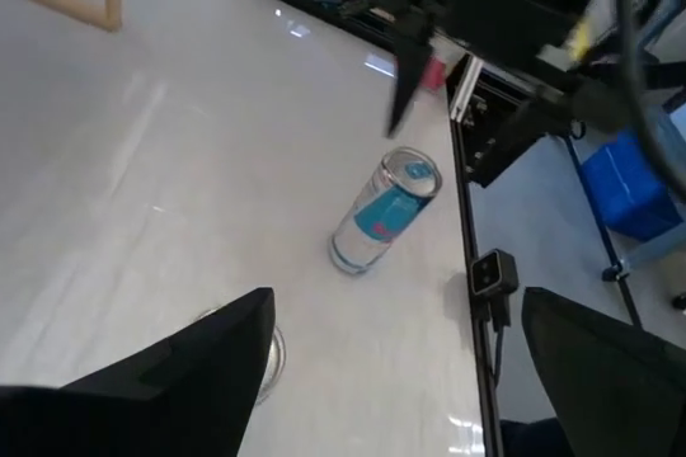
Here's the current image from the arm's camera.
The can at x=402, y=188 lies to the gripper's right.
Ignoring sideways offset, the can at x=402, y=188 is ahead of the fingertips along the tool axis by 8.5 inches.
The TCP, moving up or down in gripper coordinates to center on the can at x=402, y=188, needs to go 0.8 inches down.
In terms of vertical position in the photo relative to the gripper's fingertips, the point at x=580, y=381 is further down.
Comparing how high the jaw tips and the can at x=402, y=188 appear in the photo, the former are lower.
